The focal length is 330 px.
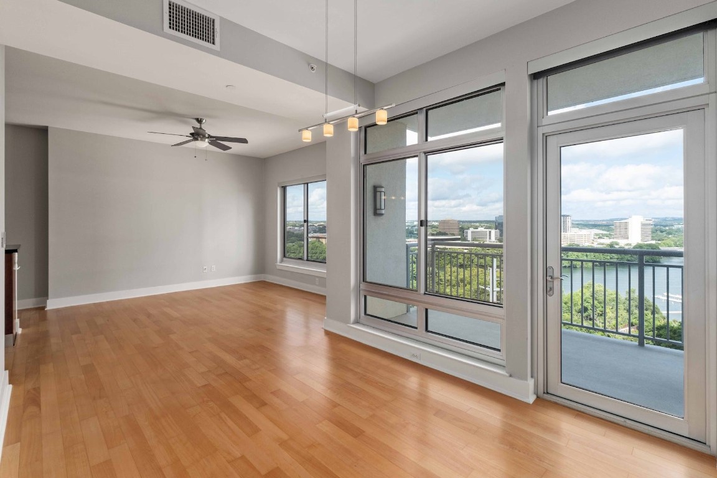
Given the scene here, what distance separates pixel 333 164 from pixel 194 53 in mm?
2028

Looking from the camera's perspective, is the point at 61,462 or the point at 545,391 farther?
the point at 545,391

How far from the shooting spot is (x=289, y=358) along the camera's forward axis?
11.5ft

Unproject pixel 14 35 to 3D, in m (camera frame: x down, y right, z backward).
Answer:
(-1.46, -2.46, -2.39)

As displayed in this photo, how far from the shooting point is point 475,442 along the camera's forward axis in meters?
2.15

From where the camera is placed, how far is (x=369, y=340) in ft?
12.7

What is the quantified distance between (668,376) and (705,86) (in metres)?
1.88

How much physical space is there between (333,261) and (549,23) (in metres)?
3.23

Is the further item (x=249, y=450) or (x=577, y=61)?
(x=577, y=61)

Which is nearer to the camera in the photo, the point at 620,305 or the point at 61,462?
the point at 61,462

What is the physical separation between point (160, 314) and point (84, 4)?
422 centimetres

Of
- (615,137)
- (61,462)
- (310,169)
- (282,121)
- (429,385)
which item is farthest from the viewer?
(310,169)

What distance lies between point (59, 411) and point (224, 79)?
304 centimetres

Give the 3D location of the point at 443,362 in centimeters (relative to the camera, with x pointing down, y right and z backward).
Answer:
(118, 81, -320)

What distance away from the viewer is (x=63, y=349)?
3.74m

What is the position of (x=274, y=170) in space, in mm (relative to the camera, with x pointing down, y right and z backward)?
(-1606, -1988, -7871)

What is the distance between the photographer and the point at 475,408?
101 inches

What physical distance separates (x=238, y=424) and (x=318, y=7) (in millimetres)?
3173

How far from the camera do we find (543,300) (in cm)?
276

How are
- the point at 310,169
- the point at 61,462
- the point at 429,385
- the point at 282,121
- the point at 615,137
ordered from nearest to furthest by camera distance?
the point at 61,462 < the point at 615,137 < the point at 429,385 < the point at 282,121 < the point at 310,169

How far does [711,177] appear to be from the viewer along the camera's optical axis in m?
2.06

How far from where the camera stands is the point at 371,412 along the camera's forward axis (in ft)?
8.17

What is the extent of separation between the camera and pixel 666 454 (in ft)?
6.73
